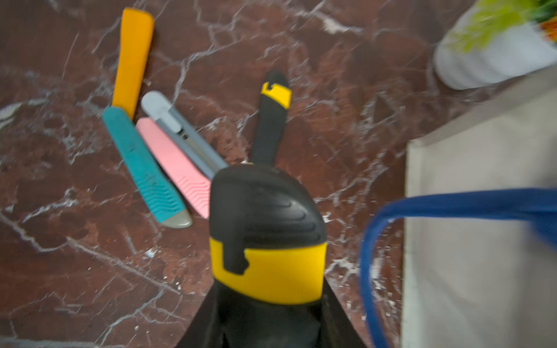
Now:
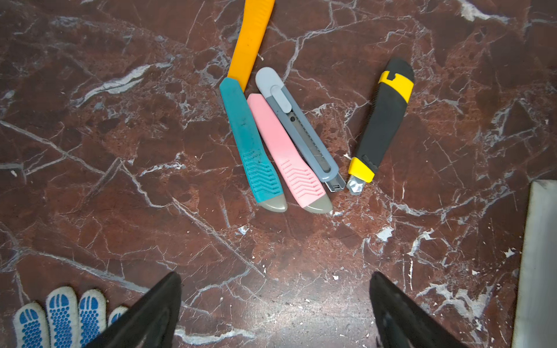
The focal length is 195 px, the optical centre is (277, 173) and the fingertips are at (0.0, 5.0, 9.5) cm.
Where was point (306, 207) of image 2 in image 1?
[209, 217]
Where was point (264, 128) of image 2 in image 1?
[157, 150]
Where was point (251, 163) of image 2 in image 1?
[145, 186]
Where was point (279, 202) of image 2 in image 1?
[182, 218]
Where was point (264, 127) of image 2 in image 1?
[156, 149]
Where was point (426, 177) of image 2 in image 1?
[317, 169]
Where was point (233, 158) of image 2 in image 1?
[131, 184]
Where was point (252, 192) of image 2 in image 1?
[153, 213]
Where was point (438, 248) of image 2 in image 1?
[336, 228]
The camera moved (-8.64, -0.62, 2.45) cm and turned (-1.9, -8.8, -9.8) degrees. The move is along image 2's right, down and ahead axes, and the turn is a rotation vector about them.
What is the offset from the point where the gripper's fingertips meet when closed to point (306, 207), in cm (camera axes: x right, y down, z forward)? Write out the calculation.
Same point in image 1: (209, 217)
Lens distortion: small
With the camera's turn undone = (209, 217) rotated by (1.9, 8.8, 9.8) degrees = (236, 199)
Parallax in x = 236 − 306 = -70 px
Pixels from centre = 236 − 277 = -41 px
Depth = (focal length × move right − pixels from centre × move ahead) / parallax = (195 × (-8.64) − (-41) × 2.45) / (-70) = (-1684.8 − (-100.45)) / (-70) = -1584.35 / (-70) = 22.6 cm
Right of the camera ≈ 3.4 cm
Down from the camera ≈ 3.7 cm
Offset = (right, down, depth) − fingertips = (3.4, 3.7, 22.6) − (0.0, 5.0, 9.5) = (3.4, -1.3, 13.1) cm
Between the fingers? no
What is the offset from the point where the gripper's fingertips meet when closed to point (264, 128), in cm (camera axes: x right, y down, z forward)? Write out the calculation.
Same point in image 1: (157, 150)
Lens distortion: small
With the camera's turn undone = (157, 150) rotated by (1.9, 8.8, 9.8) degrees = (200, 129)
Parallax in x = 200 − 264 = -64 px
Pixels from centre = 200 − 277 = -77 px
Depth = (focal length × move right − pixels from centre × move ahead) / parallax = (195 × (-8.64) − (-77) × 2.45) / (-64) = (-1684.8 − (-188.65)) / (-64) = -1496.15 / (-64) = 23.4 cm
Right of the camera ≈ -1.5 cm
Down from the camera ≈ -4.9 cm
Offset = (right, down, depth) − fingertips = (-1.5, -4.9, 23.4) − (0.0, 5.0, 9.5) = (-1.5, -9.9, 13.9) cm
Between the fingers? no
